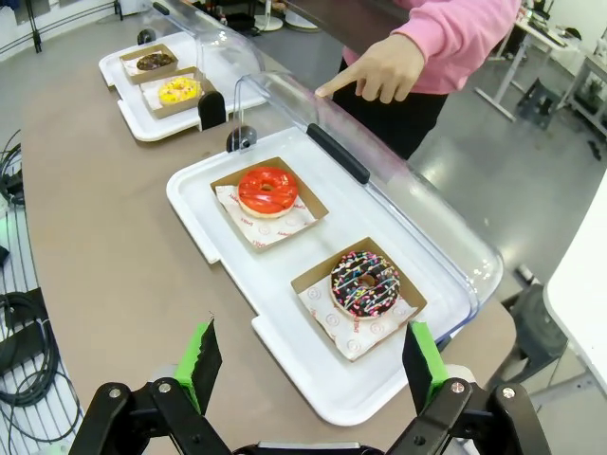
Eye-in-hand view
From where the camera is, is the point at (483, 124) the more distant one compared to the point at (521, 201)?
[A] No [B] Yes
[B]
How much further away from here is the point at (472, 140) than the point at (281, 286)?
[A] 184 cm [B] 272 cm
[A]
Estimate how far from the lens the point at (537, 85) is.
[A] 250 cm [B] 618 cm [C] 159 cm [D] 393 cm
[A]
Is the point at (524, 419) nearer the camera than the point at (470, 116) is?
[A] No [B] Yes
[B]
